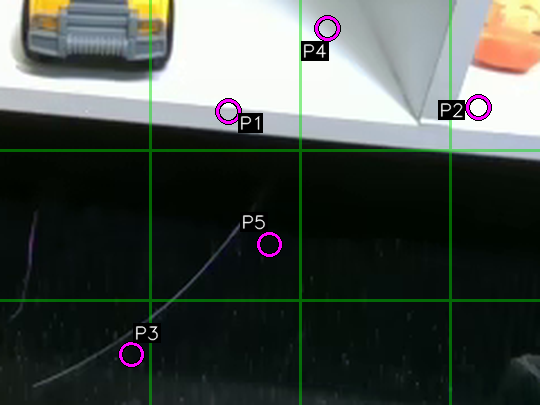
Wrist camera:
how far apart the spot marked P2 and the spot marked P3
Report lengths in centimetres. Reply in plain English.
Somewhere around 17.8 centimetres.
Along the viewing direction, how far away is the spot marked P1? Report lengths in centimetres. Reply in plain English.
It's roughly 30.1 centimetres from the lens.
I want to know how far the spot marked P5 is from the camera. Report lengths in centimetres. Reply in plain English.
It's about 38.0 centimetres away.
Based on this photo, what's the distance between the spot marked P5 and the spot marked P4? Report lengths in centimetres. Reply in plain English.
About 11.2 centimetres.
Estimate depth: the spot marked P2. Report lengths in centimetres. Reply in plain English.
Somewhere near 33.1 centimetres.
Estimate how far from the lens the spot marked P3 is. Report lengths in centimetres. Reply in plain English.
The camera is 30.3 centimetres from the spot marked P3.
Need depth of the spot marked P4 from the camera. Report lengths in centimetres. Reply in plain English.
Somewhere near 37.8 centimetres.
